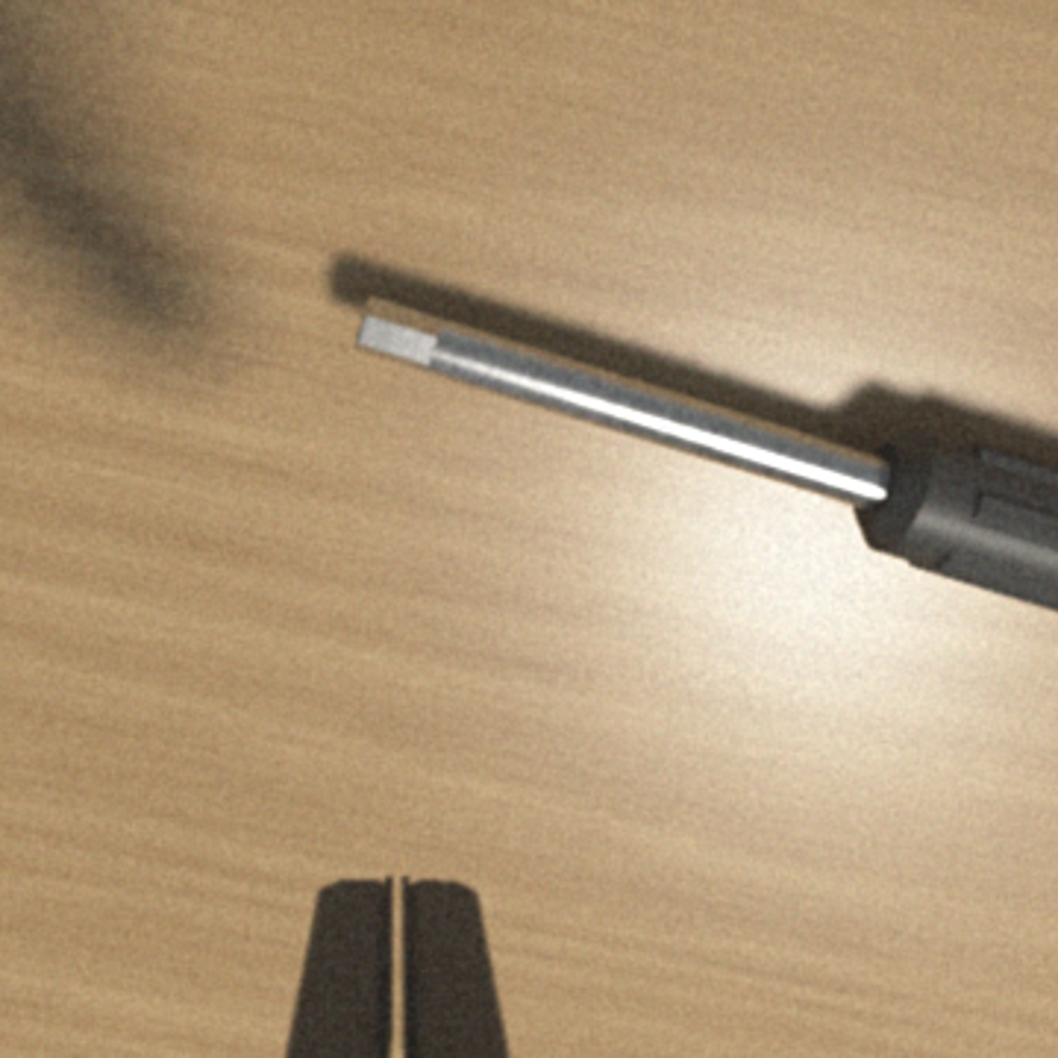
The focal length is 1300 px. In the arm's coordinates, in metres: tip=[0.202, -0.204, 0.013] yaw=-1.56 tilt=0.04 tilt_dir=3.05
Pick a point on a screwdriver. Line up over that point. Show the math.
Screwdriver: pixel (933, 501)
Where the gripper would land: (400, 563)
Gap right in the image ≈ 0.070 m
Gap up in the image ≈ 0.017 m
Image right, in the arm's axes = (cos(yaw), sin(yaw)) = (cos(-1.56), sin(-1.56)) = (0.011, -1.000)
Image up, in the arm's axes = (-sin(yaw), cos(yaw)) = (1.000, 0.011)
Move = gap right × image right + gap up × image up = 0.070 × (0.011, -1.000) + 0.017 × (1.000, 0.011) = (0.018, -0.070) m
Target = tip + move = (0.202, -0.204) + (0.018, -0.070) = (0.220, -0.274) m
Length of the move = √(0.018² + (-0.070)²) = 0.072 m
Lined up already (within 0.02 m)? 0.072 ≥ 0.02, so no
